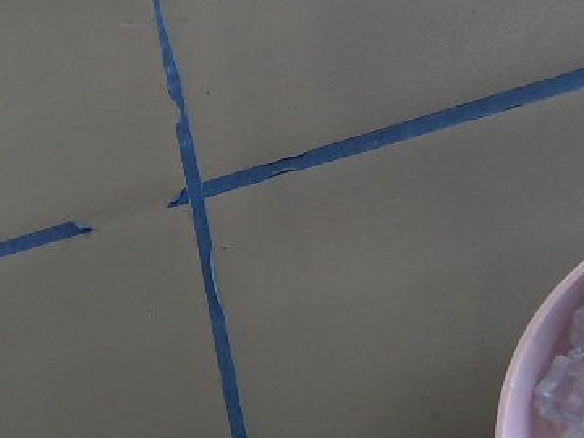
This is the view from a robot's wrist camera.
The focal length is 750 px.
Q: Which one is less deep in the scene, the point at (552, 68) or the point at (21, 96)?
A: The closer one is the point at (552, 68).
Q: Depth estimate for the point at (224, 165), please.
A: Estimated at 45 centimetres.
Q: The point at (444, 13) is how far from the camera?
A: Around 41 centimetres.
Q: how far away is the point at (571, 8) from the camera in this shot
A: That's 39 centimetres.
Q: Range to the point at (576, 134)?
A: Roughly 38 centimetres.
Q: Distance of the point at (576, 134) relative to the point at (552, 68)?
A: It comes to 4 centimetres.
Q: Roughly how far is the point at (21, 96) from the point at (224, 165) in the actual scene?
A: Straight line: 16 centimetres.
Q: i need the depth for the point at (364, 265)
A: 41 centimetres.
